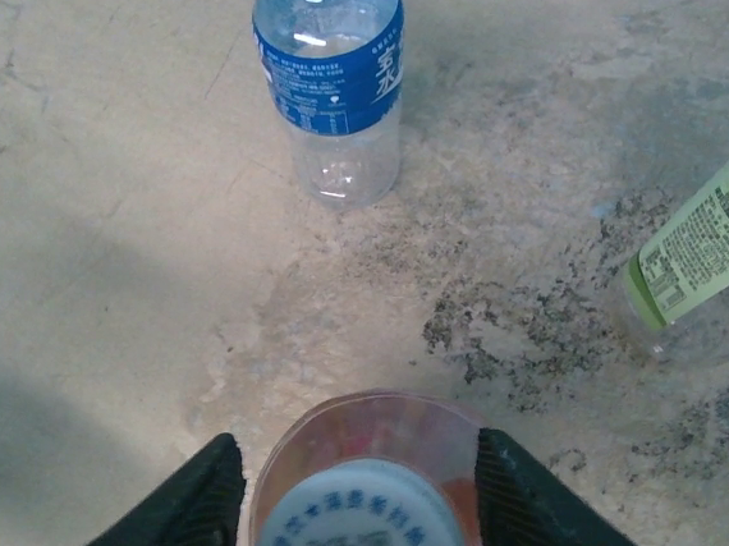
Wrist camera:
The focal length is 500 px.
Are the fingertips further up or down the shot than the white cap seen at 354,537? up
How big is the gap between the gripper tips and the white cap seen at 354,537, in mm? 16 millimetres
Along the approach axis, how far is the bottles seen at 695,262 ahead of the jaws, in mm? 100 millimetres
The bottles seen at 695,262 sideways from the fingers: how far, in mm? 125 millimetres to the right
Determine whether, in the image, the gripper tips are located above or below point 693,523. above
